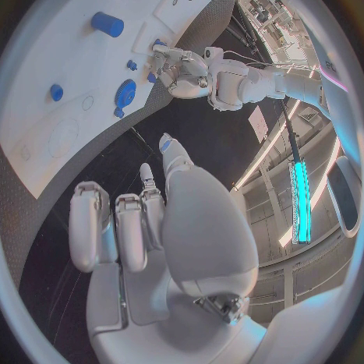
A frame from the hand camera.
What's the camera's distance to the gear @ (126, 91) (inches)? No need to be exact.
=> 7
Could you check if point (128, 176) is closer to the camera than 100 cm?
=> Yes
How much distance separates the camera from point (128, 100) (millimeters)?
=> 200
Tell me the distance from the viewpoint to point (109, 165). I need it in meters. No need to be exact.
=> 0.65
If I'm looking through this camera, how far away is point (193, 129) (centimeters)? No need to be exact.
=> 97
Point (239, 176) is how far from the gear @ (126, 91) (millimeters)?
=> 1240
